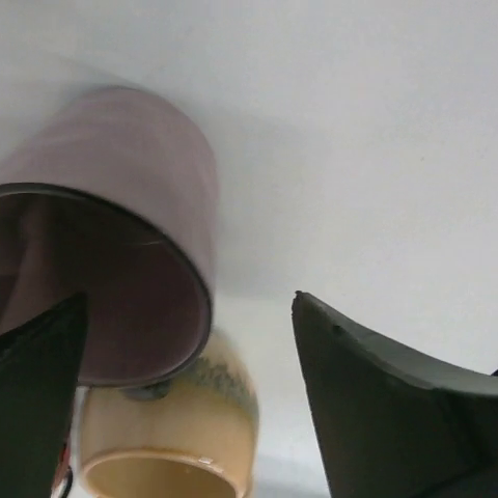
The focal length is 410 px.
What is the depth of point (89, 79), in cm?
16.5
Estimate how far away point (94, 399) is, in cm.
21.4
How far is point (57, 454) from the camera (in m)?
0.114
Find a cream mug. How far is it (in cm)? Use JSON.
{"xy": [184, 443], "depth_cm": 18.5}
